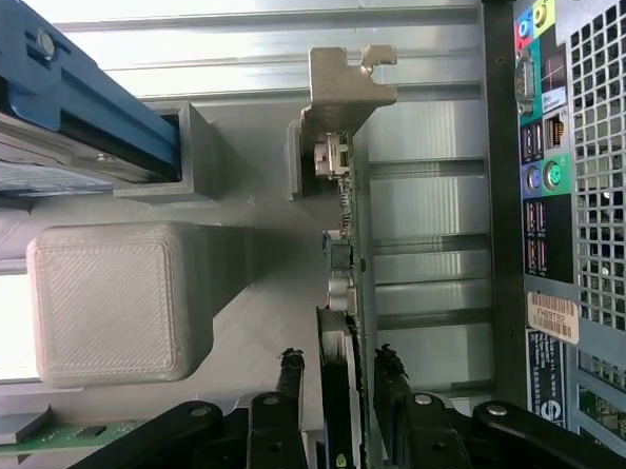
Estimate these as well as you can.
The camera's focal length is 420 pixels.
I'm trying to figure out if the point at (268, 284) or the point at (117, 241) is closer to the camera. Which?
The point at (117, 241).

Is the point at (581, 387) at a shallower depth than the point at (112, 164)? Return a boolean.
False

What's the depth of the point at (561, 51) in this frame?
164 millimeters.

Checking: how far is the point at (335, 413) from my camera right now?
137 millimeters.

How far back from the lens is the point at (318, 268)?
213 millimeters.

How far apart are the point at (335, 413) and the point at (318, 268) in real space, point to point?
87 millimeters.

